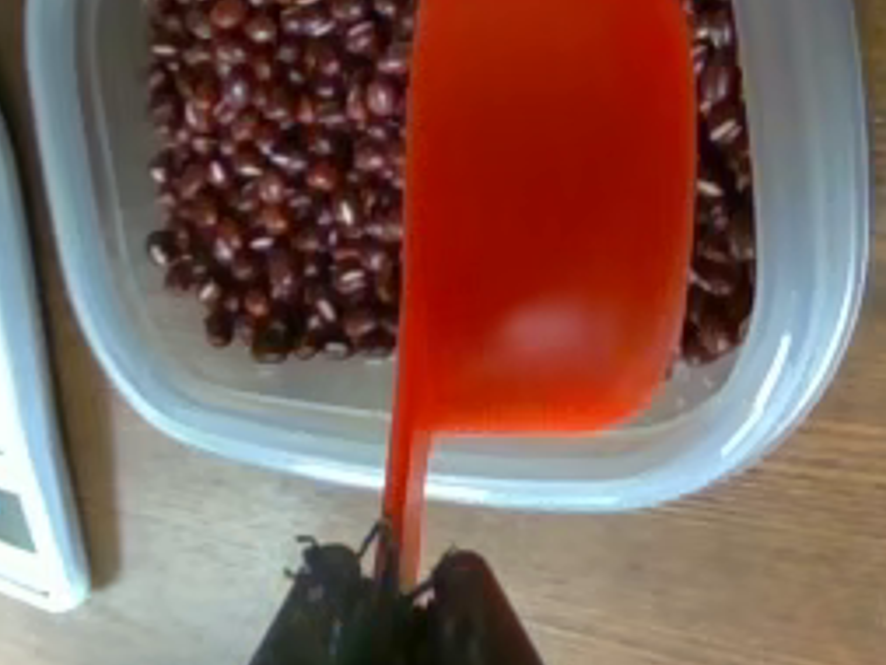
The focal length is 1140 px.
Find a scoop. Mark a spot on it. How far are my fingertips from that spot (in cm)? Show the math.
Where the fingertips would meet: at (415, 609), depth ~ 9.5 cm
Scoop: at (548, 117), depth ~ 10.1 cm
Forward = object depth - fingertip depth = 10.1 - 9.5 = 0.6 cm
Right of the fingertips ~ 1.2 cm
Down from the fingertips ~ -4.1 cm
Distance = sqrt(forward**2 + right**2 + down**2) = sqrt(0.6**2 + 1.2**2 + (-4.1)**2) = 4.3 cm
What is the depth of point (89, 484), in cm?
38.8
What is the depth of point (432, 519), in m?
0.287
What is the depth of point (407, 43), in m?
0.208
